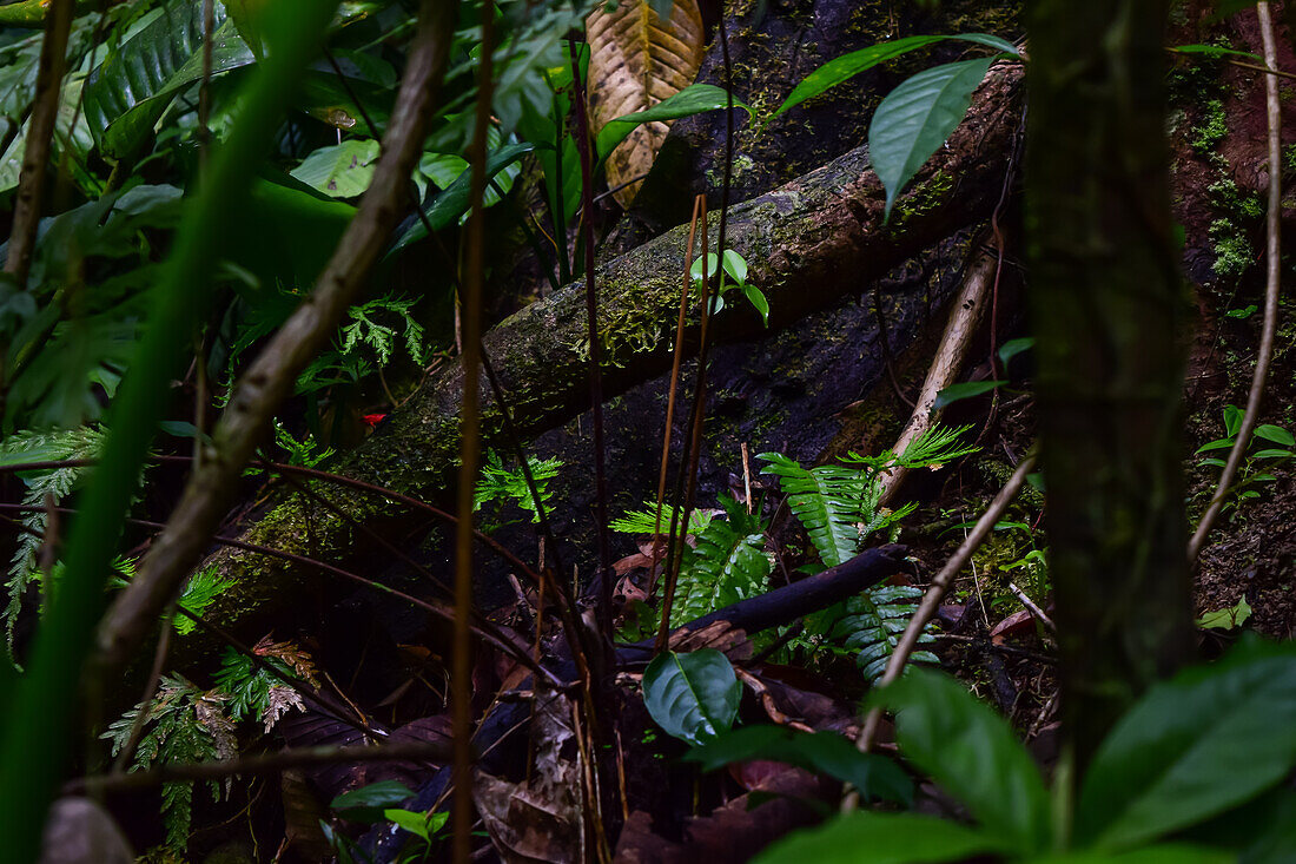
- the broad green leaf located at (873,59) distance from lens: 84.2 centimetres
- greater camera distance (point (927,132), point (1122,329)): point (927,132)
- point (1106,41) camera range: 51.6 centimetres
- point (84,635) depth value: 52.4 centimetres
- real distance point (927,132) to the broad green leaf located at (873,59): 12.2 centimetres
